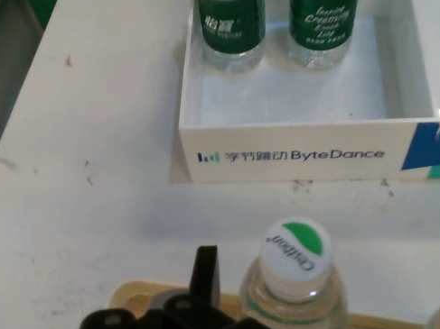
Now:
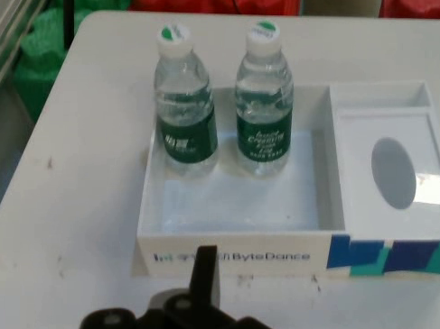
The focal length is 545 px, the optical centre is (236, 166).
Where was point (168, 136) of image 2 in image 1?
[209, 18]
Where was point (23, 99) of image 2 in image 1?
[33, 4]
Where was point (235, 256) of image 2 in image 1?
[294, 155]
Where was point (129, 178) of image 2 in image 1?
[161, 75]
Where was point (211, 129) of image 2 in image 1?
[261, 9]
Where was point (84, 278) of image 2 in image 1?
[115, 185]
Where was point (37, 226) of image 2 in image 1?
[58, 129]
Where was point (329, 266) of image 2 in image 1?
[405, 167]
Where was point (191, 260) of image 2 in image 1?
[239, 160]
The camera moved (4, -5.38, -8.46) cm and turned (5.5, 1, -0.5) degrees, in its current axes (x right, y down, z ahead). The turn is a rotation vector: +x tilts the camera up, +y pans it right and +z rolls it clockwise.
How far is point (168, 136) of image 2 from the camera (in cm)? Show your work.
In image 1: (209, 18)
Lens distortion: small
Without the rotation = (209, 18) rotated by (-5.5, -1, 0.5) degrees = (201, 73)
Disparity in y = 73 - 136 = -63 px
Pixels from centre = 73 - 166 = -93 px
Depth = (focal length * move down - pixels from centre * move ahead) / disparity = (545 * (-5.38) - (-93) * (-8.46)) / (-63) = (-2932.1 - 786.78) / (-63) = -3718.88 / (-63) = 59.0 cm
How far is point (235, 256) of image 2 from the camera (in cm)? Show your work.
In image 1: (294, 155)
Lens distortion: small
Without the rotation = (294, 155) rotated by (-5.5, -1, 0.5) degrees = (284, 208)
Disparity in x = 284 - 235 = 49 px
Pixels from centre = 284 - 236 = 48 px
Depth = (focal length * move right - pixels from centre * move ahead) / disparity = (545 * 4 - 48 * (-8.46)) / 49 = (2180 - (-406.08)) / 49 = 2586.08 / 49 = 52.8 cm
